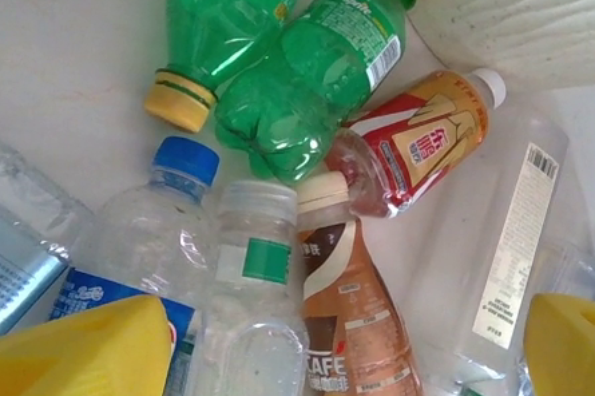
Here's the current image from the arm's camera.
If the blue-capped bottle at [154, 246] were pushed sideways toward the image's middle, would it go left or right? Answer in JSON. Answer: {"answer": "right"}
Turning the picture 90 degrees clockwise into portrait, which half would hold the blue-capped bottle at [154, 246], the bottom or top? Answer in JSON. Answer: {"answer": "top"}
